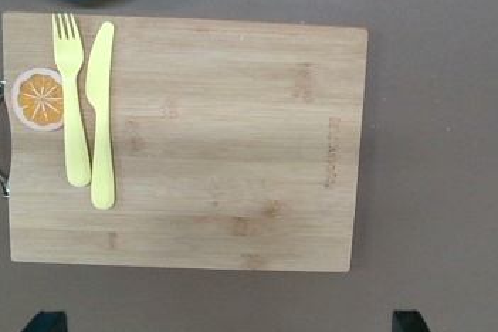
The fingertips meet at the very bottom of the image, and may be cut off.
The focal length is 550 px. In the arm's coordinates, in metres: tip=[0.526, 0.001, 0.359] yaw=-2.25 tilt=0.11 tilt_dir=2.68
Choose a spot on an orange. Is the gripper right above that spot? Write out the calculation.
Orange: pixel (39, 87)
Spot straight below the gripper: (244, 107)
Error right in the image ≈ -0.184 m
Error up in the image ≈ 0.025 m
Image right, in the arm's axes = (cos(yaw), sin(yaw)) = (cos(-2.25), sin(-2.25)) = (-0.628, -0.778)
Image up, in the arm's axes = (-sin(yaw), cos(yaw)) = (0.778, -0.628)
Move = error right × image right + error up × image up = -0.184 × (-0.628, -0.778) + 0.025 × (0.778, -0.628) = (0.135, 0.127) m
Goal = tip + move = (0.526, 0.001) + (0.135, 0.127) = (0.661, 0.128) m
Length of the move = √(0.135² + 0.127²) = 0.185 m
Lined up (within 0.02 m)? 0.185 ≥ 0.02, so no
